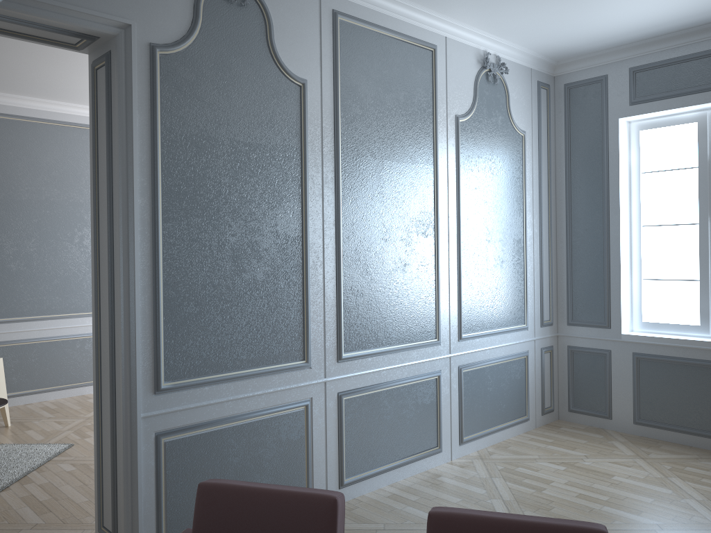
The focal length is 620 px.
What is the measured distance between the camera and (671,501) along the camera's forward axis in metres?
3.19

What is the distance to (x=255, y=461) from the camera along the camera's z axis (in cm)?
286

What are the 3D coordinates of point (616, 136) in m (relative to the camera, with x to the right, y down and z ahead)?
(1.87, -0.86, 4.42)

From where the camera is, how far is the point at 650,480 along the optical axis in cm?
349

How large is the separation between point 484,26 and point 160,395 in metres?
2.94

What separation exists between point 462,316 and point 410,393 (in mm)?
653

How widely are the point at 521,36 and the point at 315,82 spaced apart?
1.74 meters

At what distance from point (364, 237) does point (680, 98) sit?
8.00 feet

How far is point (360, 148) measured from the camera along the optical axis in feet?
10.9

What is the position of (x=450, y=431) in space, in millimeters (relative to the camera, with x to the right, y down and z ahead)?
(600, 1103, 3867)

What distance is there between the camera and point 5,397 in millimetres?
4773

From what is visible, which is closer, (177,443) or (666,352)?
(177,443)

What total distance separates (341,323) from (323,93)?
119 cm

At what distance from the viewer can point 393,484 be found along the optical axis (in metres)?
3.48

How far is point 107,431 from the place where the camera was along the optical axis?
8.39 feet

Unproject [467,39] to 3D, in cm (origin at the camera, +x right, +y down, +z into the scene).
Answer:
(73, -141, 399)

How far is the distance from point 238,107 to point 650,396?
340cm

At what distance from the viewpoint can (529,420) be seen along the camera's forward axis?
177 inches

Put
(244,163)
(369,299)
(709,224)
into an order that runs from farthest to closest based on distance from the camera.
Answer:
(709,224) > (369,299) > (244,163)

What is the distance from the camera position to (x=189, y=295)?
2636 mm

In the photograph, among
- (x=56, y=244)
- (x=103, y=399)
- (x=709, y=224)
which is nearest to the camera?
(x=103, y=399)

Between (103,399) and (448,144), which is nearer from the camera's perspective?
(103,399)

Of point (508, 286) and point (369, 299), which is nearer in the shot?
point (369, 299)
